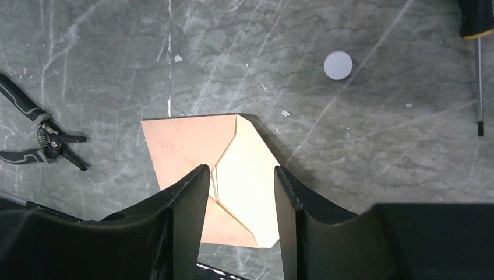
How far should you strafe to line up with the yellow-and-black screwdriver (meters)? Round it. Tell me briefly.
0.15 meters right or so.
What's the straight-line gap from fingertip to the small white cap (meters)? Round it. Tell me briefly.
I estimate 0.10 meters.
Determine whether the envelope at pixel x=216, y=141 is within 0.049 meters of the end-effector fingertips.
No.
If we only count the gripper's forward direction, how far is the yellow-and-black screwdriver from the fingertips (meters)? Round it. Tell me briefly.
0.08 meters or so.
